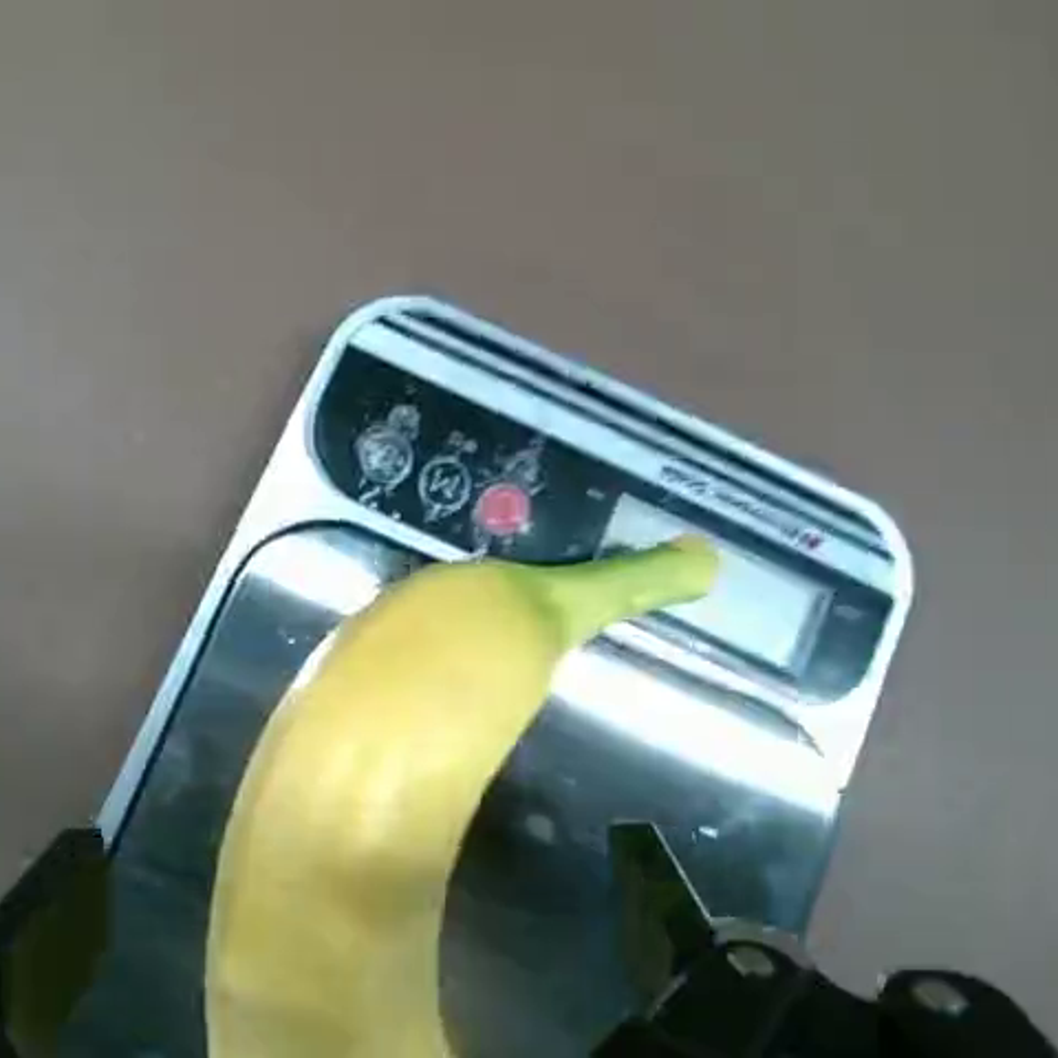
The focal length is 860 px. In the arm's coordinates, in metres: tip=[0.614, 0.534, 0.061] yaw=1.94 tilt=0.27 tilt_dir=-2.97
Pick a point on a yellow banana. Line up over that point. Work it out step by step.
Yellow banana: pixel (391, 774)
Going straight down, the gripper lands at: (366, 831)
Error right in the image ≈ 0.004 m
Error up in the image ≈ 0.013 m
Image right, in the arm's axes = (cos(yaw), sin(yaw)) = (cos(1.94), sin(1.94)) = (-0.361, 0.933)
Image up, in the arm's axes = (-sin(yaw), cos(yaw)) = (-0.933, -0.361)
Move = error right × image right + error up × image up = 0.004 × (-0.361, 0.933) + 0.013 × (-0.933, -0.361) = (-0.014, -0.001) m
New position = tip + move = (0.614, 0.534) + (-0.014, -0.001) = (0.600, 0.533) m
Length of the move = √((-0.014)² + (-0.001)²) = 0.014 m
Lined up before the move (within 0.02 m)? 0.014 < 0.02, so yes
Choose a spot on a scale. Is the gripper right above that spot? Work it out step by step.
Scale: pixel (631, 530)
Going straight down, the gripper lands at: (366, 831)
Error right in the image ≈ 0.061 m
Error up in the image ≈ 0.061 m
Image right, in the arm's axes = (cos(yaw), sin(yaw)) = (cos(1.94), sin(1.94)) = (-0.361, 0.933)
Image up, in the arm's axes = (-sin(yaw), cos(yaw)) = (-0.933, -0.361)
Move = error right × image right + error up × image up = 0.061 × (-0.361, 0.933) + 0.061 × (-0.933, -0.361) = (-0.079, 0.035) m
New position = tip + move = (0.614, 0.534) + (-0.079, 0.035) = (0.535, 0.569) m
Length of the move = √((-0.079)² + 0.035²) = 0.086 m
Lined up (within 0.02 m)? 0.086 ≥ 0.02, so no
